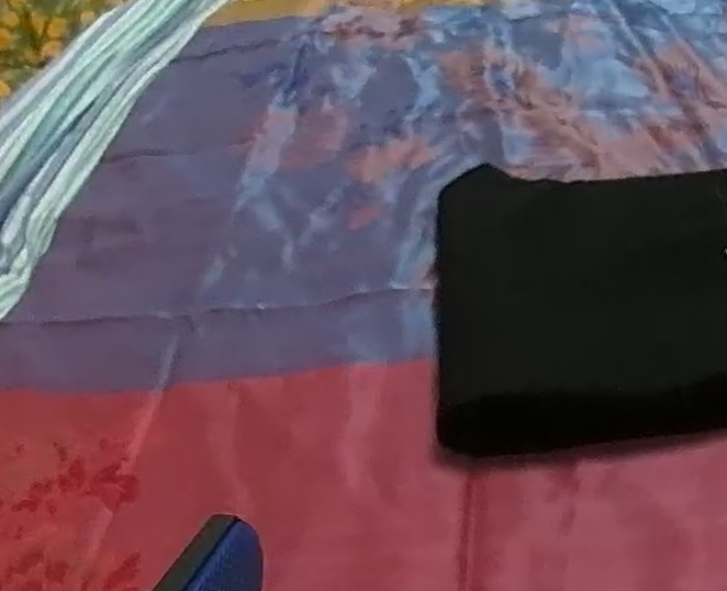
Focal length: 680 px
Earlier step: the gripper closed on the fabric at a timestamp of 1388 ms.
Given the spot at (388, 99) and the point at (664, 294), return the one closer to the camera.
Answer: the point at (664, 294)
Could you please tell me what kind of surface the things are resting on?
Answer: They are resting on a smooth, slightly wrinkled cloth in red and purple-blue.
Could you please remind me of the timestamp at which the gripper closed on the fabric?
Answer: It was 1388 ms.
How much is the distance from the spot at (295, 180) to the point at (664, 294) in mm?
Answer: ~346 mm
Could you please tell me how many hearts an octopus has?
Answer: An octopus has three hearts.
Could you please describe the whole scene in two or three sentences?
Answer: A folded black item that looks like fabric lies on a smooth, shiny cloth with purple-blue and red areas. Pale green and white folded fabric runs across the upper left, with a yellow and green patterned area in the corner. A dark, blue-sided tip, probably part of the gripper, pokes in at the bottom edge.
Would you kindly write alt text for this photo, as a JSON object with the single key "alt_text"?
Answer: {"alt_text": "A folded black item on a shiny purple-blue and red cloth, with pale striped fabric at the upper left"}
